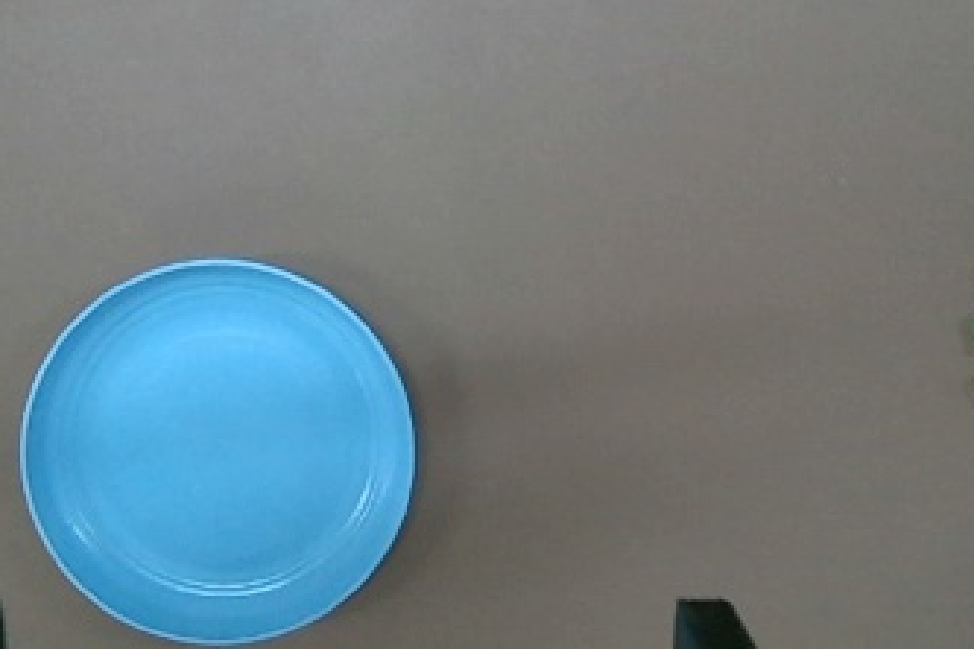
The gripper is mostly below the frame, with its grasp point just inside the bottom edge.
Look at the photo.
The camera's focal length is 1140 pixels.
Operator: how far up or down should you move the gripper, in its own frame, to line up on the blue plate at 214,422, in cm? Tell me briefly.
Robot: Move the gripper 9.4 cm down.
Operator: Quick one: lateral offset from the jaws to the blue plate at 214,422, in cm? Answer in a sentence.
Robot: For the fingers to line up with the blue plate at 214,422, the hand should shift 9.5 cm to the left.
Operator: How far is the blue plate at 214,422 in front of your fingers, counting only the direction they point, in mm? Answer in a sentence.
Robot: To be level with the blue plate at 214,422, the gripper must still advance 419 mm.
